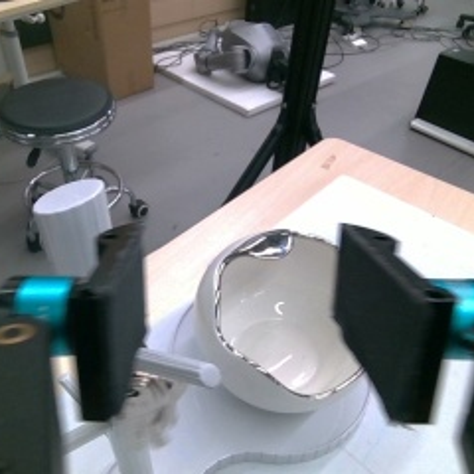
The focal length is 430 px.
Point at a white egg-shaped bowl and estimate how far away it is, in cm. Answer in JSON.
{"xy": [267, 332], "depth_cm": 35.0}
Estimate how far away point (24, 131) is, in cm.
106.3
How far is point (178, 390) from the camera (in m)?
0.175
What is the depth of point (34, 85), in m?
1.212
